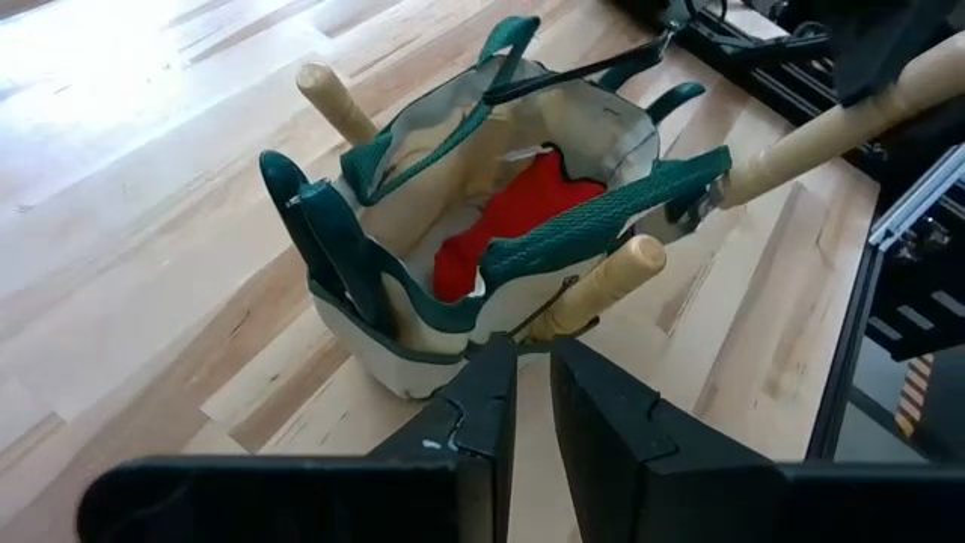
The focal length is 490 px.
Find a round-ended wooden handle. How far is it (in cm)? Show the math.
Position in the image: (628, 269)
Edges: (585, 276), (608, 306)
Span in the image = √((608 - 585)² + (306 - 276)²) = 38 px
Physical span ≈ 1.7 cm
Distance from the camera = focal length × physical span / span in the image = 490 × 1.7 / 38 = 21.9 cm
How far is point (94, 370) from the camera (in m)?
0.284
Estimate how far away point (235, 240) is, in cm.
34.3
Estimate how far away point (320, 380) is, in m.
0.315
